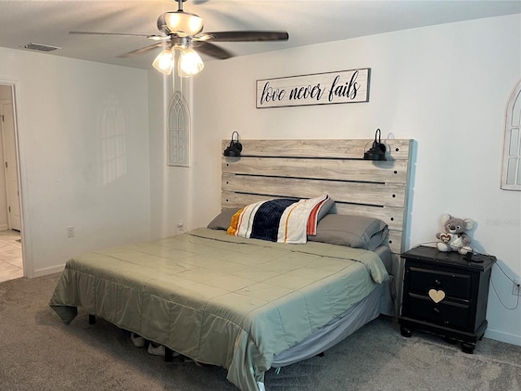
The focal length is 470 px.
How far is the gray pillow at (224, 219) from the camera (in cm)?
439.1
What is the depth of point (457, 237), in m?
3.340
